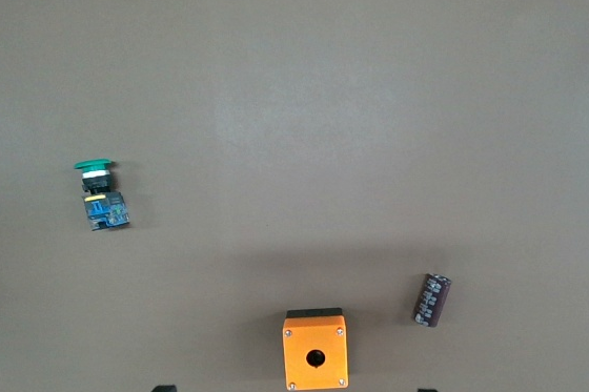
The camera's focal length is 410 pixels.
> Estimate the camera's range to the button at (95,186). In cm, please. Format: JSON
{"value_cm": 45.7}
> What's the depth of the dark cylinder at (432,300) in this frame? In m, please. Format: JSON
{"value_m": 0.496}
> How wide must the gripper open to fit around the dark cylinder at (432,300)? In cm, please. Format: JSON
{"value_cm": 3.4}
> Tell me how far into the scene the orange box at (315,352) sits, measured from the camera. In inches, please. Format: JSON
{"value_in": 19.0}
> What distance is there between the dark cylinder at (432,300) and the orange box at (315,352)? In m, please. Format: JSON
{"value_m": 0.156}
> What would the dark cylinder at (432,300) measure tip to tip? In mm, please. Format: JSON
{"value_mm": 65}
